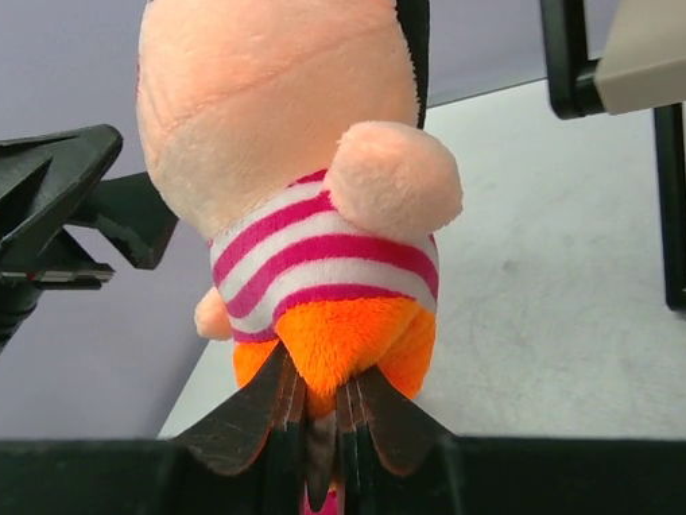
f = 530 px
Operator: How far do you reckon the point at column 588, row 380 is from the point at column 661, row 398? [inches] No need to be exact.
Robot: roughly 2 inches
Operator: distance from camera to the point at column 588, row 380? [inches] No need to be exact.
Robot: The depth is 16 inches.
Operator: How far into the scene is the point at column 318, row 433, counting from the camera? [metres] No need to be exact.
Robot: Looks like 0.11 metres.
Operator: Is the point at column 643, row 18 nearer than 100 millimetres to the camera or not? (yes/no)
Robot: no
